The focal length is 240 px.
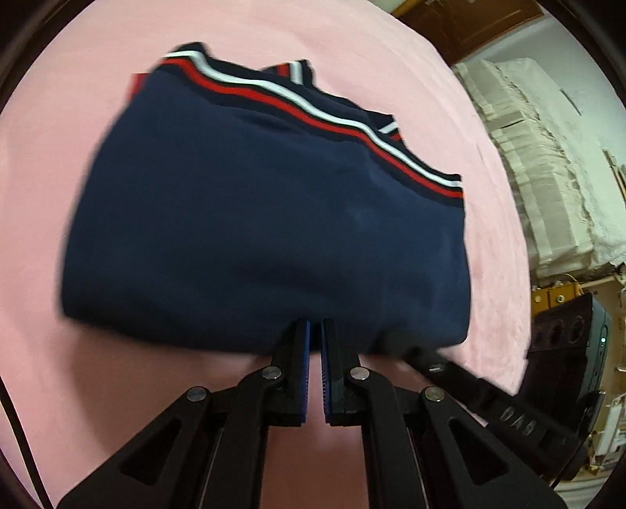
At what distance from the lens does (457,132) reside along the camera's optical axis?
0.28m

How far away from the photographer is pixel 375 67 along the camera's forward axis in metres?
0.20

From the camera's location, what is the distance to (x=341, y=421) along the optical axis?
6.6cm

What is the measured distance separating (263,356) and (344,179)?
10.5cm

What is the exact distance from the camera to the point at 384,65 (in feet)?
0.70

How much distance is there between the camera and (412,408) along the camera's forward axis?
65 millimetres

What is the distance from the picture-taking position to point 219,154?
0.10m

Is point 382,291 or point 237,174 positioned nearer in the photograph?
point 237,174

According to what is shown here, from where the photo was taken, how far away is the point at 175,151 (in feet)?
0.28

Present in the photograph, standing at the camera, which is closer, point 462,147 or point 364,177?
point 364,177

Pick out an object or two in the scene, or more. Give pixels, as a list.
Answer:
- red-and-white striped band [321,114]
- pink bedsheet [98,372]

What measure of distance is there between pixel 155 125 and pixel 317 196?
91mm

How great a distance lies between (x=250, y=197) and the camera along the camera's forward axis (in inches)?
4.01

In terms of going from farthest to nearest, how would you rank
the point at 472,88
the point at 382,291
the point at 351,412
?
1. the point at 472,88
2. the point at 382,291
3. the point at 351,412

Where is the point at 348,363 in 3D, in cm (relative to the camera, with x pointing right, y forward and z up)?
(1.4, 8.4, -3.7)

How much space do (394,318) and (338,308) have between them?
0.133ft

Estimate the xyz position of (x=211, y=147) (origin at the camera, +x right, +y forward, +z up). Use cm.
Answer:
(-4.6, 9.4, 5.4)
